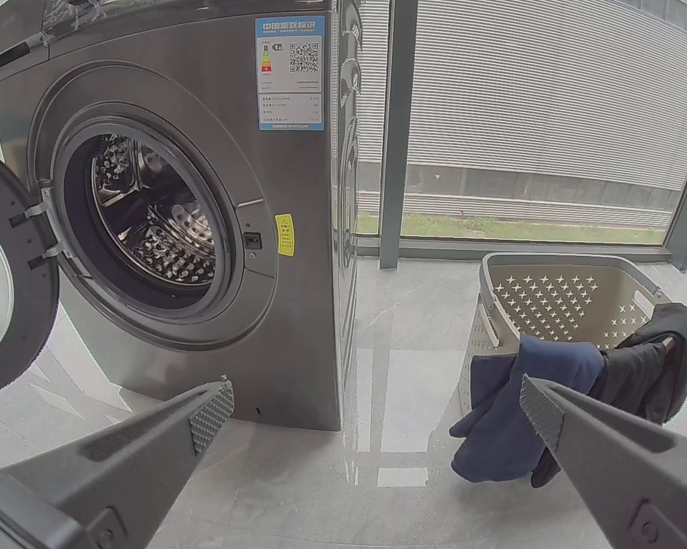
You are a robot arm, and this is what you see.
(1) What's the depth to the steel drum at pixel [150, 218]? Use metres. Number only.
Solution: 0.519
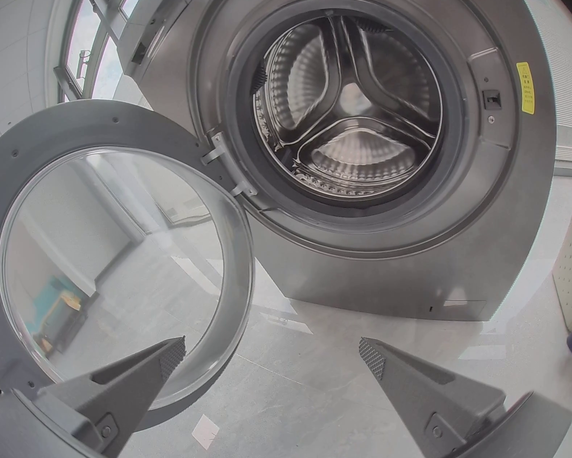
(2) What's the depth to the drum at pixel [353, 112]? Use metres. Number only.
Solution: 0.428
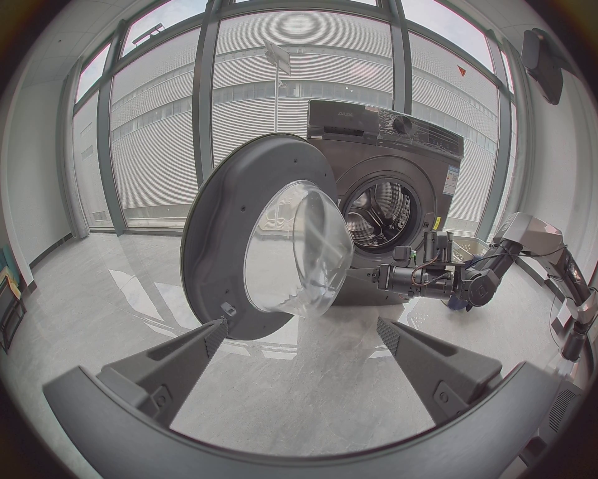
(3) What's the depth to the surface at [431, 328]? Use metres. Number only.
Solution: 0.593
